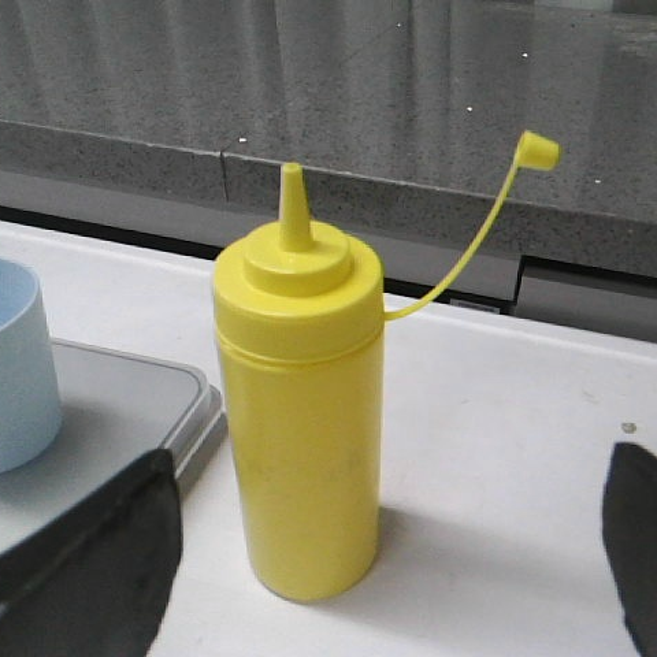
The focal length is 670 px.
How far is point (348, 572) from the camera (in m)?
0.305
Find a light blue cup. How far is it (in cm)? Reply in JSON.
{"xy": [7, 383], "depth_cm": 29.0}
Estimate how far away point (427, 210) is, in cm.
46.3
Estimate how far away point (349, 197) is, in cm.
47.8
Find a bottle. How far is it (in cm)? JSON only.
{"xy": [300, 284], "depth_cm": 22.0}
